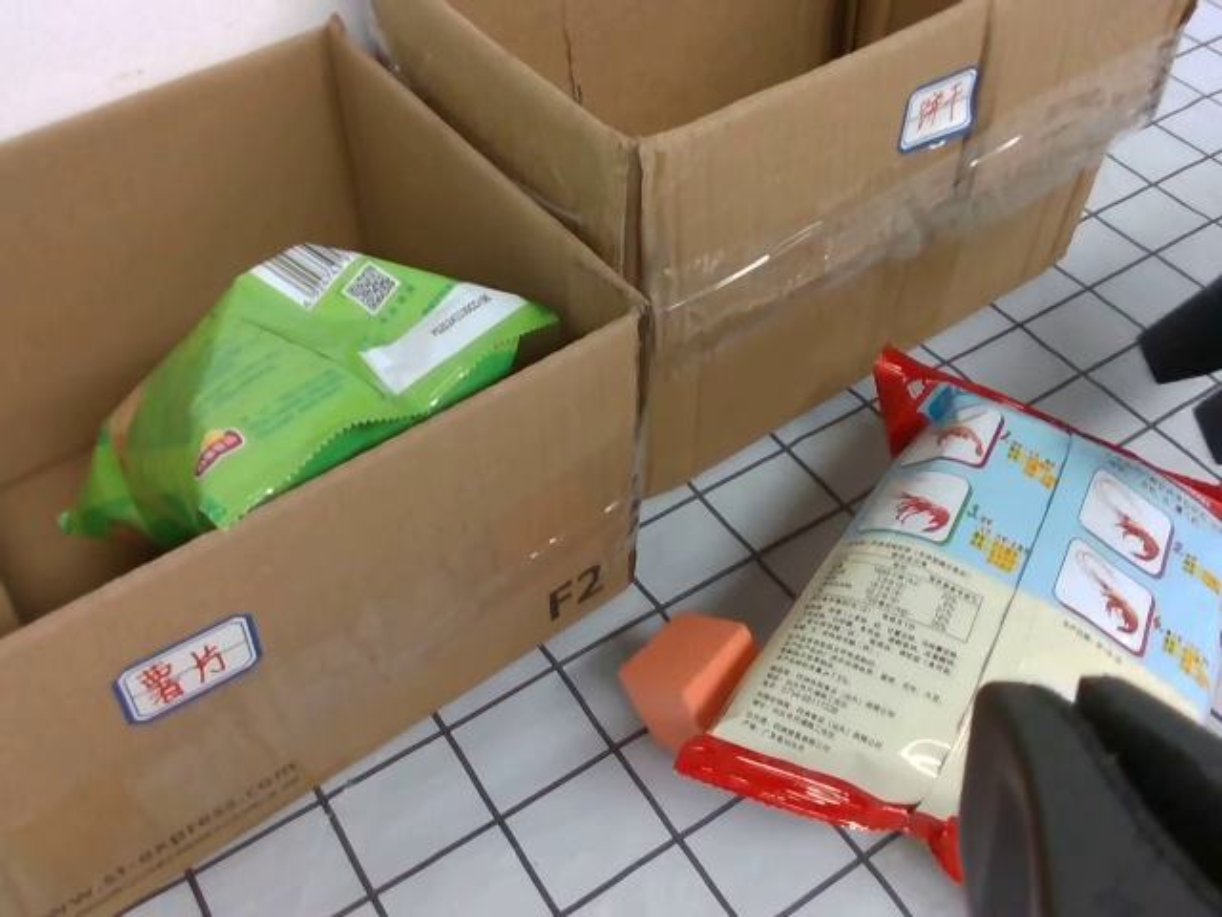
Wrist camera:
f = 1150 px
What distance separates the orange block @ (680, 679) from the camera?
Answer:
approximately 40.2 centimetres
Can you estimate how wide the orange block @ (680, 679) actually is?
Answer:
approximately 5.0 centimetres
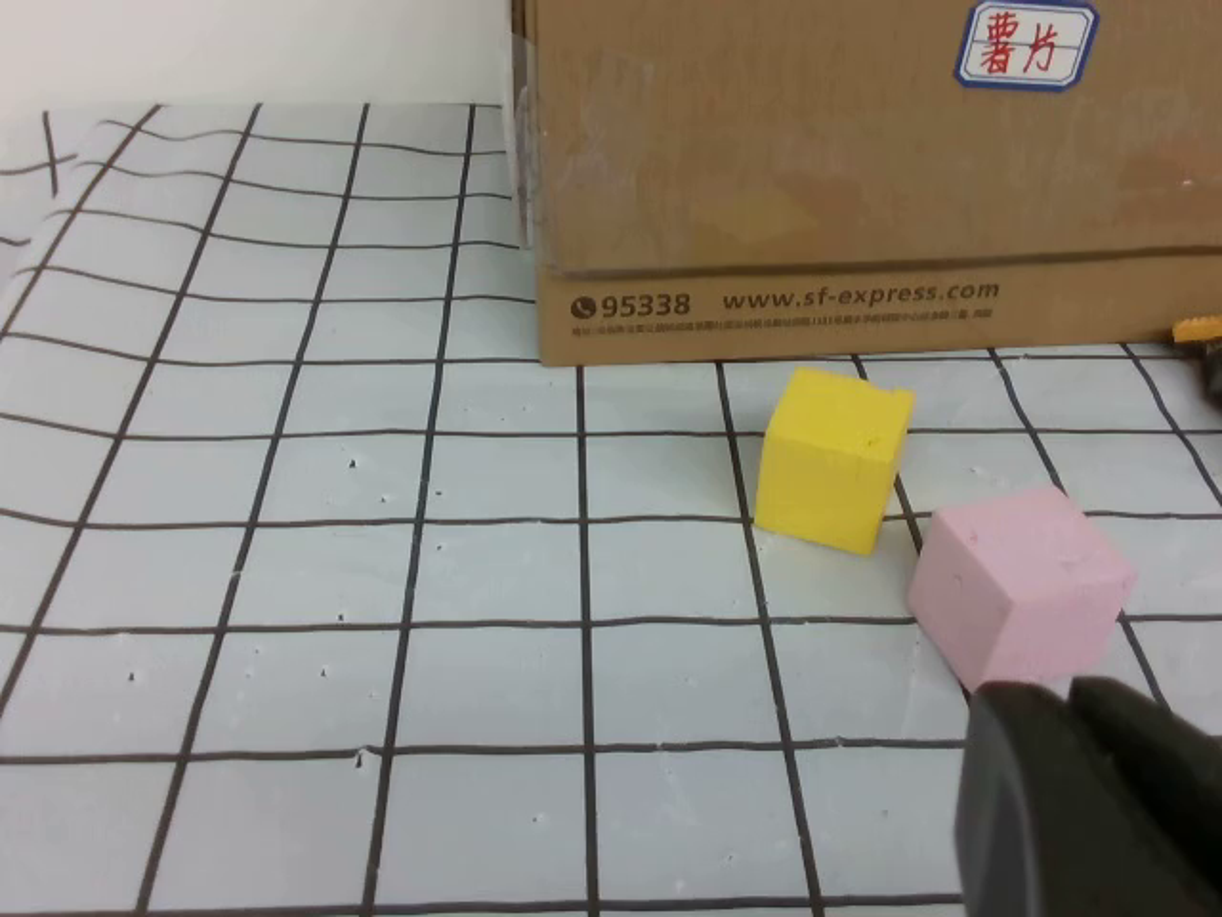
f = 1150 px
What distance separates the yellow cube @ (833, 440) from the camera?
Answer:
approximately 32.0 centimetres
Can you estimate how wide the yellow cube @ (833, 440) actually is?
Answer:
approximately 3.6 centimetres
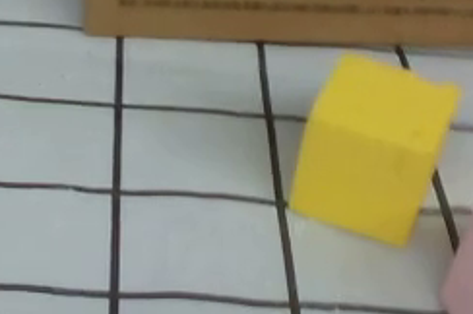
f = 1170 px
What distance separates the yellow cube @ (377, 126) from the camera?
Answer:
approximately 32.1 centimetres
